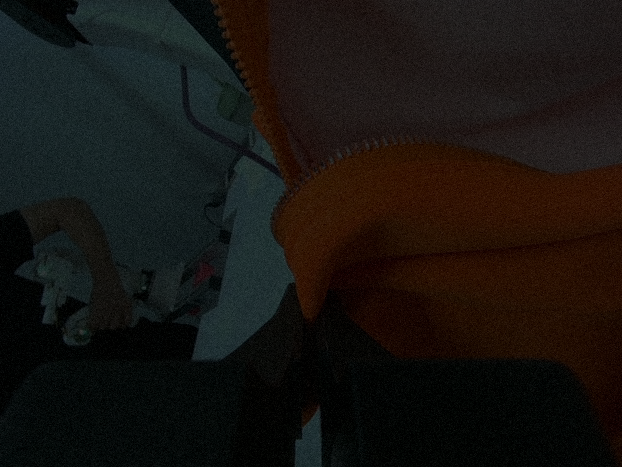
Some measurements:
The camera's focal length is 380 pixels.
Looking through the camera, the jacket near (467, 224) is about 10.4 centimetres away.
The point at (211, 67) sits 40.9 centimetres from the camera.
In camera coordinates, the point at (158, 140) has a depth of 111.1 centimetres.
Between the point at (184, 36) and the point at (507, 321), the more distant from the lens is the point at (184, 36).
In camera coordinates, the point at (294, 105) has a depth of 13.9 centimetres.
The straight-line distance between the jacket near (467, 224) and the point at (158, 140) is 116.2 centimetres.
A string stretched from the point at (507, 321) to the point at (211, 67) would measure 38.6 centimetres.
